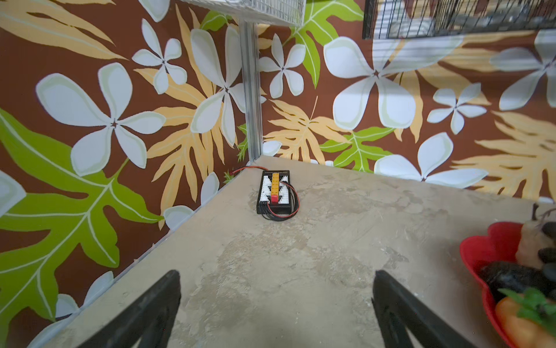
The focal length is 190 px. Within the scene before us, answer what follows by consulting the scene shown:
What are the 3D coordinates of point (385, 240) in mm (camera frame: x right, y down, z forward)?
(175, 104, 315)

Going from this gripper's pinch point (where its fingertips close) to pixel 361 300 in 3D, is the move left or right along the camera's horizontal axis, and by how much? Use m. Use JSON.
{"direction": "right", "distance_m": 0.104}

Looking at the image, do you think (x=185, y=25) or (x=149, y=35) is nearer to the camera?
(x=149, y=35)

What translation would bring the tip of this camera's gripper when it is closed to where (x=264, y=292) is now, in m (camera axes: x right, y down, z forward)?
(-0.015, 0.093, 0.156)

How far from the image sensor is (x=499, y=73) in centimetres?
37.1

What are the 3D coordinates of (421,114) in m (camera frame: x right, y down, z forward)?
(0.332, -0.123, 0.447)

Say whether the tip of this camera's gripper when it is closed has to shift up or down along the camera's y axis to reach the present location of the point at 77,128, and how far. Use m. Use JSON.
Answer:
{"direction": "up", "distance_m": 0.102}

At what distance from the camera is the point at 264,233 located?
13.24 inches

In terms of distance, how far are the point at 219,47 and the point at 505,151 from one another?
657 millimetres

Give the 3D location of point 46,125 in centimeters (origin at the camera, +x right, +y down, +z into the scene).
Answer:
(-25.7, -4.8, 21.7)

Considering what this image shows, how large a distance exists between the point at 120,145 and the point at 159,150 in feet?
0.211

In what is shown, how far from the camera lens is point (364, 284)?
255mm

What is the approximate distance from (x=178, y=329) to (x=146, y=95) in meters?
0.310

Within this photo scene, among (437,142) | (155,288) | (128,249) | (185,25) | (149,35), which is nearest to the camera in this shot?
(155,288)

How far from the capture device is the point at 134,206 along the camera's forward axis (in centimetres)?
32.4

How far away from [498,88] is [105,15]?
2.178ft

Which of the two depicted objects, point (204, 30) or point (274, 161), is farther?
point (274, 161)

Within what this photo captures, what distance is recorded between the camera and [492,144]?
417 mm

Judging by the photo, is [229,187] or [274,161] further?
[274,161]

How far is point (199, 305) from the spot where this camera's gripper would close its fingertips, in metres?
0.199

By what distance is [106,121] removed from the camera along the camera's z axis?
0.880ft

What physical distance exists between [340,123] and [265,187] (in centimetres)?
27.0

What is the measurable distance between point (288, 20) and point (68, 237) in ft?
1.542

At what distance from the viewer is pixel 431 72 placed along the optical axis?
16.13 inches

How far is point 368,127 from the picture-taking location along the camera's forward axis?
19.82 inches

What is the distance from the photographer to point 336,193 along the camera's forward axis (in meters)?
0.430

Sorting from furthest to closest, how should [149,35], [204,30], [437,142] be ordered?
[437,142]
[204,30]
[149,35]
